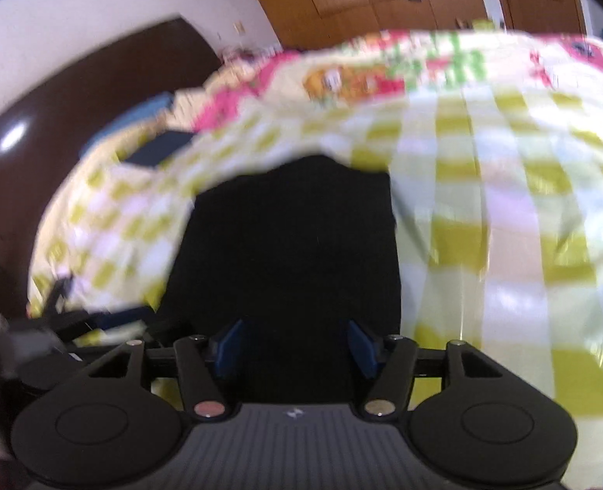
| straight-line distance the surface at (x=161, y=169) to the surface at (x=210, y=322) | 61cm |
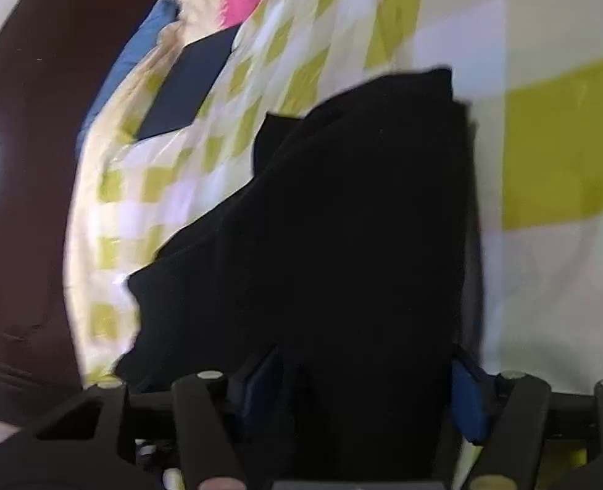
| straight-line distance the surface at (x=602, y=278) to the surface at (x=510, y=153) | 6cm |
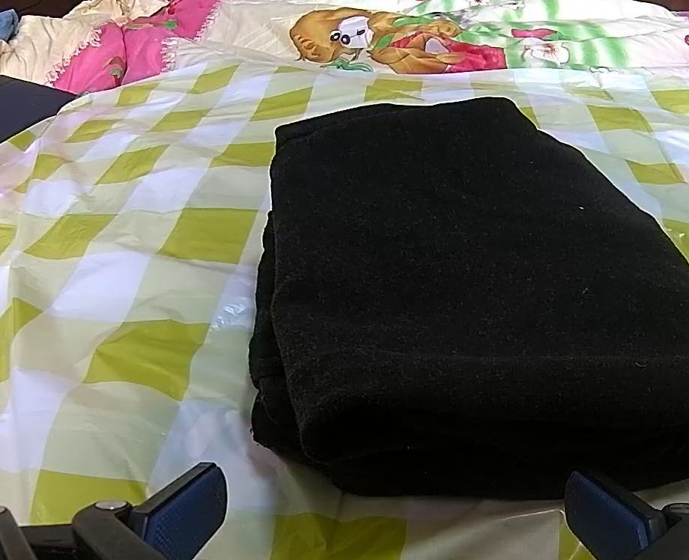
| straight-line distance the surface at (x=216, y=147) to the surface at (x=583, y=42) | 54cm |
